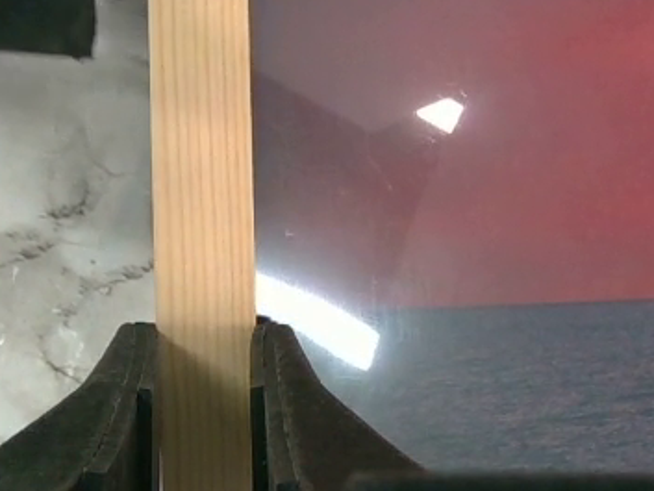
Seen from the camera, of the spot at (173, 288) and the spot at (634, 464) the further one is the spot at (634, 464).
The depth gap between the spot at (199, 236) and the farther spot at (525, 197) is 12 cm.
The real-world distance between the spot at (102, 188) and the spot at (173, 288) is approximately 14 cm.
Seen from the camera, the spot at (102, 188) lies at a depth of 27 cm.
